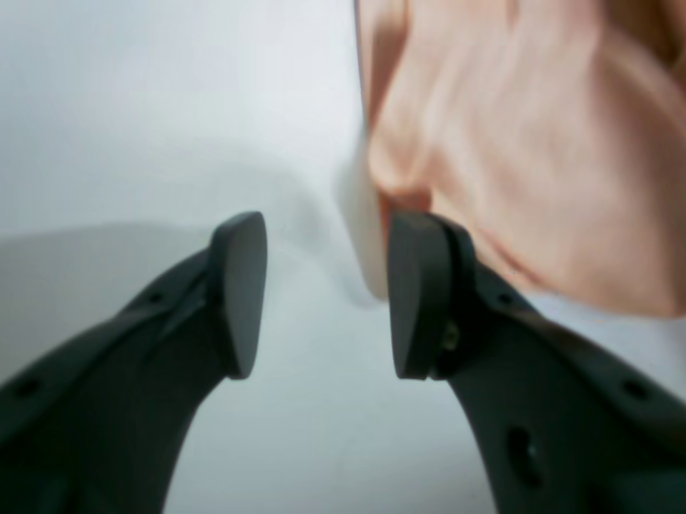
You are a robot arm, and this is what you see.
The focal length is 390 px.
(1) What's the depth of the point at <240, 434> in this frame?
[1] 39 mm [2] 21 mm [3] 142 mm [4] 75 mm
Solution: 3
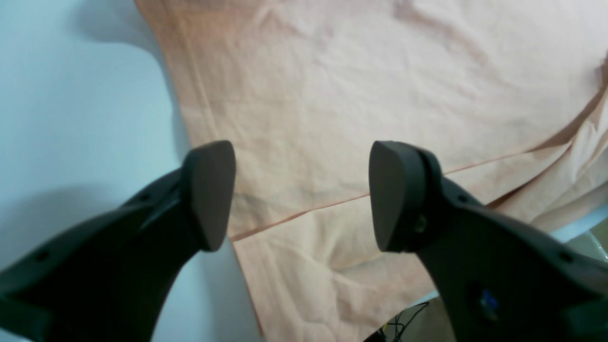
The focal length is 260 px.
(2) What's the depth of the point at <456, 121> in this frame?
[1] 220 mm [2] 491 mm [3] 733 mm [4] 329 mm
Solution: 1
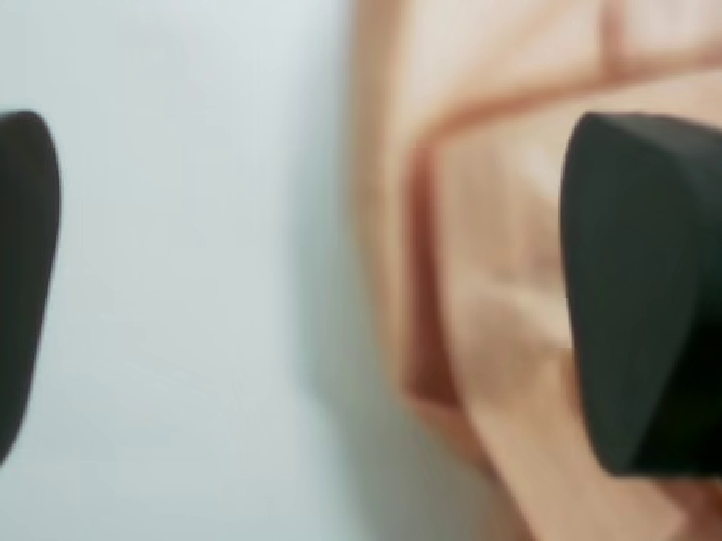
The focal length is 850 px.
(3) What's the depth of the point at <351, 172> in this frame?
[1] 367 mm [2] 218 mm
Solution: 2
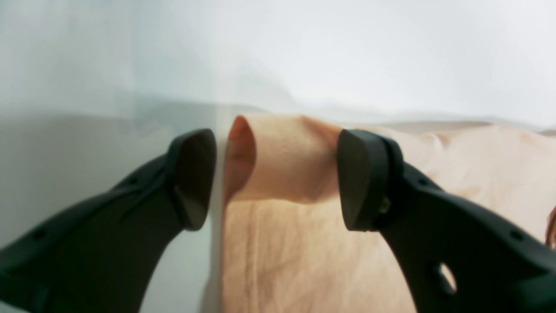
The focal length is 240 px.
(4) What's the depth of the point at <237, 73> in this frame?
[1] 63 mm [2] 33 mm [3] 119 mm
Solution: 3
